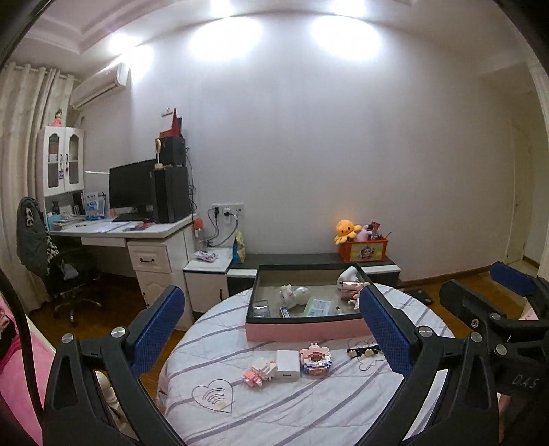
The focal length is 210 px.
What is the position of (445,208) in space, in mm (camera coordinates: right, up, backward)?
(1590, 159, -1420)

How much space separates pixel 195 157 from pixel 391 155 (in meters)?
1.506

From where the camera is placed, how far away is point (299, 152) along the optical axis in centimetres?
142.0

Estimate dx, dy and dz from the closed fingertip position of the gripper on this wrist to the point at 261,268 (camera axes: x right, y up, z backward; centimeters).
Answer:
(-2.0, -7.8, -42.7)

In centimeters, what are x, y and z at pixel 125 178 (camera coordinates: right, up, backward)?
(-114.8, 38.1, -137.3)

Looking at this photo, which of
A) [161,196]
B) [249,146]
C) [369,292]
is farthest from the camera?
[249,146]

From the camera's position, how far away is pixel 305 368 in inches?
10.60

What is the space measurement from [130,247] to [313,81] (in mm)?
1698

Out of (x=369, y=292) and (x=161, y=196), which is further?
(x=161, y=196)

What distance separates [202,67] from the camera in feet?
4.258

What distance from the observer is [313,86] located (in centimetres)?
130.2

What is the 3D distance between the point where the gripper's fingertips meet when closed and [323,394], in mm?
241

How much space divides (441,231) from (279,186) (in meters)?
1.537

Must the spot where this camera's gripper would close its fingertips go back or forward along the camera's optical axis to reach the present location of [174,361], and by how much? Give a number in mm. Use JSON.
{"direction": "forward", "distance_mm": 153}

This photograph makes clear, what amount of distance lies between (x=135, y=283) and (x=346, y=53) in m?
2.894

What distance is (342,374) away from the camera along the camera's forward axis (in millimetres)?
258

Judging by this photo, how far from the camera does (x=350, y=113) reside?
1330mm

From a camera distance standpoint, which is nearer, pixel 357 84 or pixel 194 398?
pixel 194 398

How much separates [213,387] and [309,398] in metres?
0.141

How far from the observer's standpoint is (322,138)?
54.61 inches

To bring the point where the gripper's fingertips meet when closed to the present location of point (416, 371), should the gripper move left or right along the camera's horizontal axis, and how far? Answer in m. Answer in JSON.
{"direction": "right", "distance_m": 0.048}

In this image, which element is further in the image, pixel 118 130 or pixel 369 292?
pixel 118 130

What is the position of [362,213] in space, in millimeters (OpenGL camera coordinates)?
(702, 94, -1491)

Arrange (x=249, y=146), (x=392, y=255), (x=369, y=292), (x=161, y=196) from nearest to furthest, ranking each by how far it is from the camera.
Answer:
1. (x=369, y=292)
2. (x=161, y=196)
3. (x=249, y=146)
4. (x=392, y=255)

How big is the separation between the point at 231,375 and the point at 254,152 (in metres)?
1.394

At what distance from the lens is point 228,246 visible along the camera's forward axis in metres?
1.593

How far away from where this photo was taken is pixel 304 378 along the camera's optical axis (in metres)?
0.260
